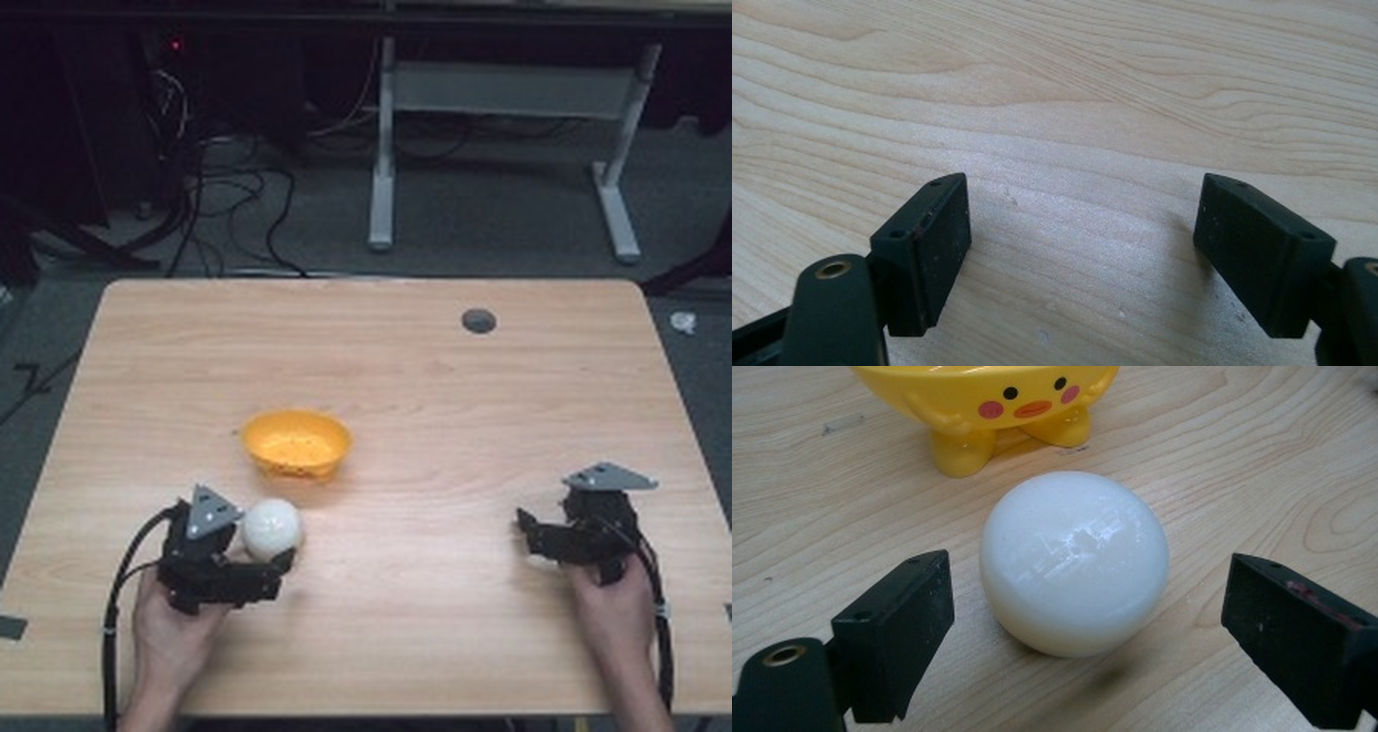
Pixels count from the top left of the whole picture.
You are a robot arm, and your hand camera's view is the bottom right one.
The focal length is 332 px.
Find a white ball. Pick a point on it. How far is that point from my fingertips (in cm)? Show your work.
Where the fingertips would meet: pixel (1083, 571), depth ≈ 11.4 cm
White ball: pixel (1075, 558), depth ≈ 10.2 cm
Ahead = object depth - fingertip depth = 10.2 - 11.4 = -1.2 cm
Right of the fingertips ≈ -0.3 cm
Down from the fingertips ≈ -0.5 cm
Total distance = √(ahead² + right² + down²) = √((-1.2)² + (-0.3)² + (-0.5)²) = 1.3 cm
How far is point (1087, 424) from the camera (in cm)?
18.0
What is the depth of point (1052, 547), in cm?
10.3
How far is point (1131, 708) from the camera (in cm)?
11.8
